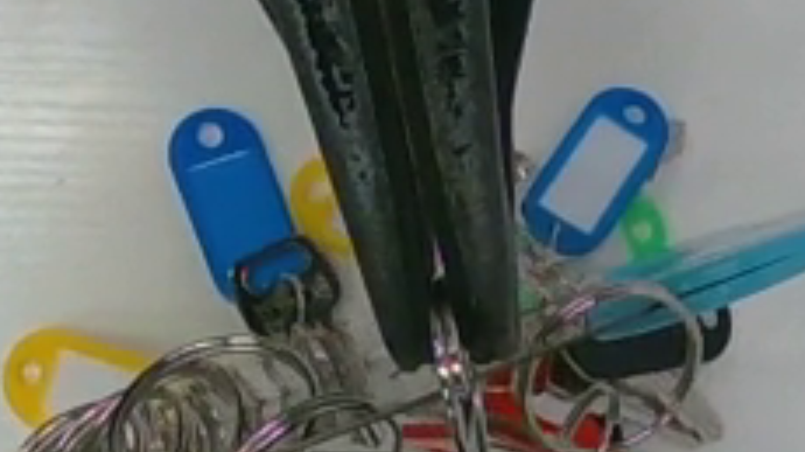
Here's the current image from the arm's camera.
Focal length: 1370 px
Using only one horizontal arrow key, which one, left or right, walks a crosshair from the yellow tag seen at (33, 369) onto the blue tag seen at (607, 155)? Answer in JSON.
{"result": "right"}
Dragging a cursor across the photo from the right edge to the left edge, which would it pass first, the blue tag seen at (607, 155) or the yellow tag seen at (33, 369)? Answer in JSON.
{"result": "the blue tag"}
